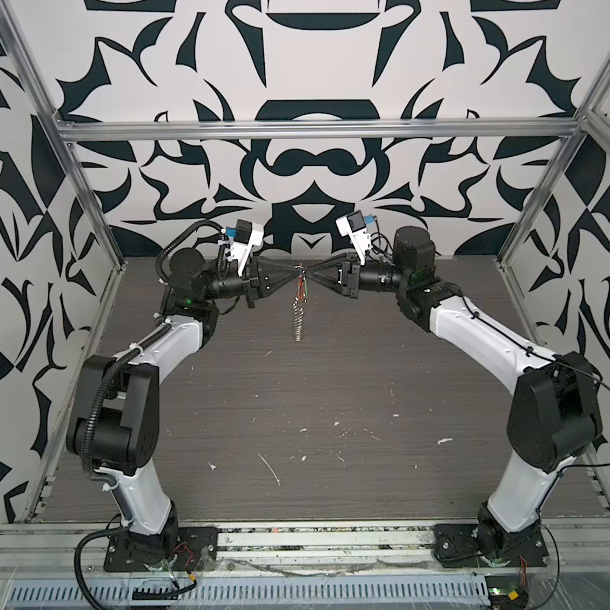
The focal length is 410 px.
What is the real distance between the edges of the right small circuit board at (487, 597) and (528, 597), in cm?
7.0
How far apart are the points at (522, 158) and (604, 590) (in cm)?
93.2
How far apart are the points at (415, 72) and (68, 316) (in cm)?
99.6
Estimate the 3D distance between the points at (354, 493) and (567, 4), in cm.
104.2
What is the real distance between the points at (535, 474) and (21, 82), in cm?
116.5
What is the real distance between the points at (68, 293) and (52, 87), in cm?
46.4
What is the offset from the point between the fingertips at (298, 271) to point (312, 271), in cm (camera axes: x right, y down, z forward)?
2.6, 0.0, -0.5
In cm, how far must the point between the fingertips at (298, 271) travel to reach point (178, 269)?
21.7
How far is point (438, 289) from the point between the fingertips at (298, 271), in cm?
24.7
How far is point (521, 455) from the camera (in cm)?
52.7
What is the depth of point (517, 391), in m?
0.50
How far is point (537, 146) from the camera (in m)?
1.02
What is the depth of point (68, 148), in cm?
97.9
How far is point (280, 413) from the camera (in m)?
0.93
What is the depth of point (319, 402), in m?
0.95
